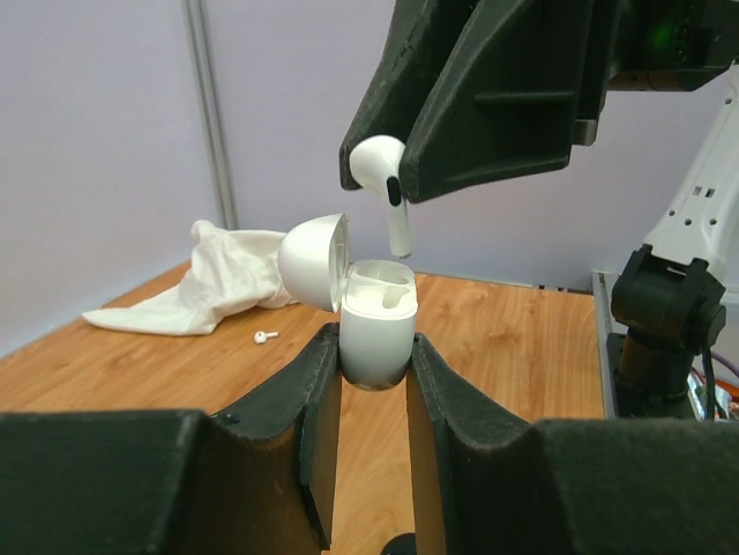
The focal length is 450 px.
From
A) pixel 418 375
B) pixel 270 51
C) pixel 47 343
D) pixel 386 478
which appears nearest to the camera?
pixel 418 375

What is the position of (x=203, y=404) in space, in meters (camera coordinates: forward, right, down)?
(0.481, -0.185, 0.131)

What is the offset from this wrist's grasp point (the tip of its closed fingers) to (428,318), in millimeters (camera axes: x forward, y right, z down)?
(483, 74, 33)

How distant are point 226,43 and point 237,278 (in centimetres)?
48.1

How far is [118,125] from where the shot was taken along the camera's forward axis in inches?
27.94

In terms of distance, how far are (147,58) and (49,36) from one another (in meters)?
0.162

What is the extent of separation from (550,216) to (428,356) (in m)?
0.705

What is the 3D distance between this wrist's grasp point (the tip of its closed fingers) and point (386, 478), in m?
0.283

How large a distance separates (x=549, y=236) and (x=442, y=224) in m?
0.184

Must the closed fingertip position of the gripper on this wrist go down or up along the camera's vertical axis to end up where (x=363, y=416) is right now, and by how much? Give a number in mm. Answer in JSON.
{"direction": "down", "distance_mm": 119}

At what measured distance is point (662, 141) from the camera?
65.1cm

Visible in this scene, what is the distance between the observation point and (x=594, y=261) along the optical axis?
29.71 inches

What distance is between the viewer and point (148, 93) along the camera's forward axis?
752mm

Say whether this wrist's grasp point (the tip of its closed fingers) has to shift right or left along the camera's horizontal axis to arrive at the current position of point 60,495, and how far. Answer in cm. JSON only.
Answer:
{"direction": "left", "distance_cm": 2.1}

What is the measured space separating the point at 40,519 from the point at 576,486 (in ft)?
0.118

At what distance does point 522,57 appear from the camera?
0.135 meters

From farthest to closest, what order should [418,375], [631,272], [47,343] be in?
[47,343]
[631,272]
[418,375]

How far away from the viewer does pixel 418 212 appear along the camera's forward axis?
0.830 meters

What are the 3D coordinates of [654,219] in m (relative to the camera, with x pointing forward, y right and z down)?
(0.696, 0.432, -0.097)

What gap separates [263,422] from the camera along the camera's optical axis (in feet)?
0.236

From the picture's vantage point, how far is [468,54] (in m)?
0.119

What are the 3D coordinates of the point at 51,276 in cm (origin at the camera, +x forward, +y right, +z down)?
(64.5, -47.0, -0.7)

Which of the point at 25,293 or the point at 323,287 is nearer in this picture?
the point at 323,287

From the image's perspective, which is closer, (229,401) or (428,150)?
(428,150)

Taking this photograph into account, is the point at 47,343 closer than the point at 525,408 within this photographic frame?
No

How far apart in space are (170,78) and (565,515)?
927 millimetres

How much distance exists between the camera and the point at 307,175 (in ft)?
2.879
